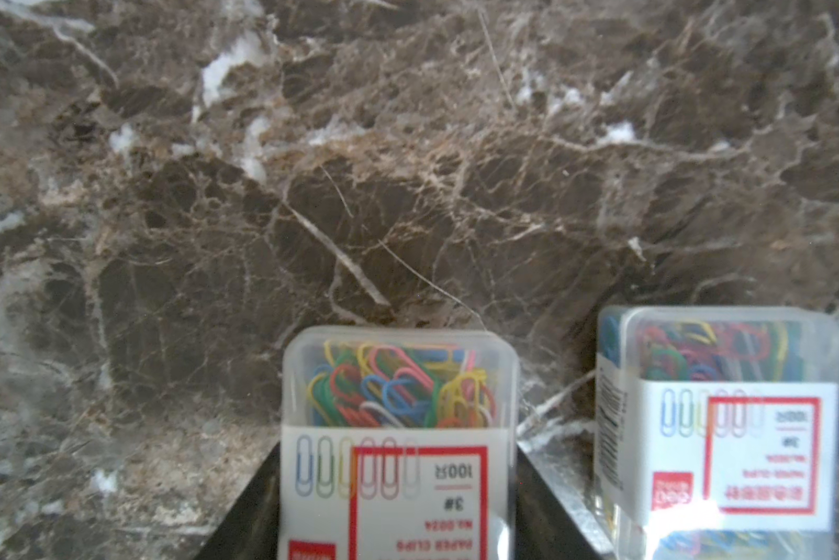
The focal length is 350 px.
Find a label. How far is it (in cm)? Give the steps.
Position in the image: (392, 498)
Edges: (281, 501), (507, 503)
Span in the image = √((507 − 281)² + (503 − 501)²) = 226 px
Real span ≈ 4.7 cm
Depth = focal length × real span ÷ span in the image = 350 × 4.7 ÷ 226 = 7.3 cm
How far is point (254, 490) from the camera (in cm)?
7.5
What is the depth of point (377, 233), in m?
0.113
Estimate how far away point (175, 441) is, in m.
0.115
